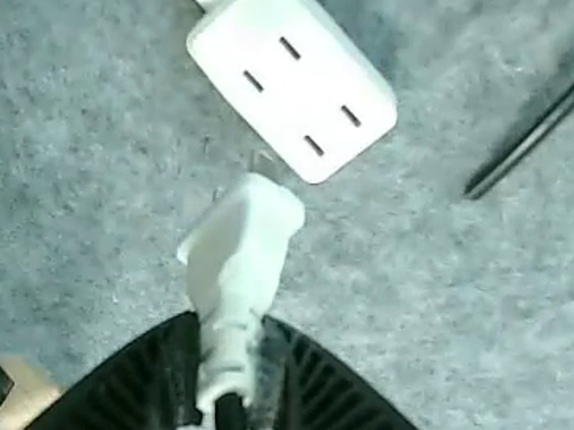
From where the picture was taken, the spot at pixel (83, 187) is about 8.1 inches away.
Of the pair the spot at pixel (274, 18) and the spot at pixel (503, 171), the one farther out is the spot at pixel (503, 171).
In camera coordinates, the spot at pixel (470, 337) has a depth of 8.7 inches.
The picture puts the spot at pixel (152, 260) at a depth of 8.5 inches.
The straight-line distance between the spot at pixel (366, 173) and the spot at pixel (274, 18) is 2.2 inches.
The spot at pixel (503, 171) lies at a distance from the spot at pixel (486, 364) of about 2.7 inches.
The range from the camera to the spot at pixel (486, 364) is 8.9 inches.
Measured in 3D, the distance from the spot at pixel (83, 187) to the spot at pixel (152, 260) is 1.2 inches.
